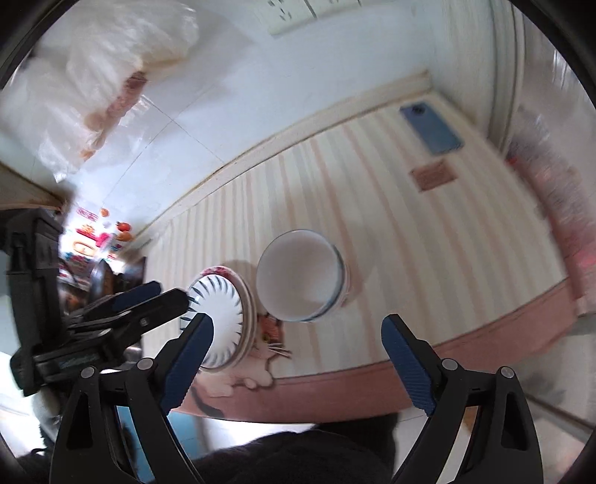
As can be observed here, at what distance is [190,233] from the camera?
0.583 m

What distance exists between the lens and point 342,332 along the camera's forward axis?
0.317 m

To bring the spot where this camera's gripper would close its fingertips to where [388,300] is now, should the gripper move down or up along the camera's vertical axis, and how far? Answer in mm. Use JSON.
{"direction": "down", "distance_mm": 34}

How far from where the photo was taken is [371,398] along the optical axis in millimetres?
261

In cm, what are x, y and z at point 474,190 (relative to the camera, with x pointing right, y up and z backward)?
(29.0, 9.7, -27.8)

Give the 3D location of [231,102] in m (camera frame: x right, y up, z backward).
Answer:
(-0.130, 0.302, -0.385)

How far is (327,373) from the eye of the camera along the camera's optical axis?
304mm

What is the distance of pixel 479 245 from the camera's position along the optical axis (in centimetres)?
25.5

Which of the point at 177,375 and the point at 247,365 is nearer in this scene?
the point at 177,375

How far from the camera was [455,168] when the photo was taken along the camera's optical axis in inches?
12.02

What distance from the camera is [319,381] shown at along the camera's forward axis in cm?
30.4

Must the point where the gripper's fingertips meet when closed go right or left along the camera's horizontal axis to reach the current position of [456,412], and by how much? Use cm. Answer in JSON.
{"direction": "right", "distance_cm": 4.8}

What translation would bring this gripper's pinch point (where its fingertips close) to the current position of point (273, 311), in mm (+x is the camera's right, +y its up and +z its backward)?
(-28, -40, -151)

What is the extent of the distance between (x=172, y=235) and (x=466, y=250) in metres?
0.719

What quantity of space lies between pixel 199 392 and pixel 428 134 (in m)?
0.701

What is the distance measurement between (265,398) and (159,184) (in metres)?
0.573

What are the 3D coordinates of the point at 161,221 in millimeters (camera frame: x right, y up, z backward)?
(-434, 94, -651)

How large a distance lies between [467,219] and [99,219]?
0.963 metres

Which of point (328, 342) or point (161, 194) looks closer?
point (328, 342)

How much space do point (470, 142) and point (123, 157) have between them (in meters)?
0.754

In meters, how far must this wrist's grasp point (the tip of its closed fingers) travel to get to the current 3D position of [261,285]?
0.179

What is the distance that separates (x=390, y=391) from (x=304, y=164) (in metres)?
0.448

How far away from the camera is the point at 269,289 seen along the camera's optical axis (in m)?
0.299

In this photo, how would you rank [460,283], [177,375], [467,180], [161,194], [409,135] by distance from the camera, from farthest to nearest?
[161,194]
[409,135]
[467,180]
[460,283]
[177,375]

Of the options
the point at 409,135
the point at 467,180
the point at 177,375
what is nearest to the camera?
the point at 177,375

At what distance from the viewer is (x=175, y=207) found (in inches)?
24.27

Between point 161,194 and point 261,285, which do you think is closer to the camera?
point 261,285
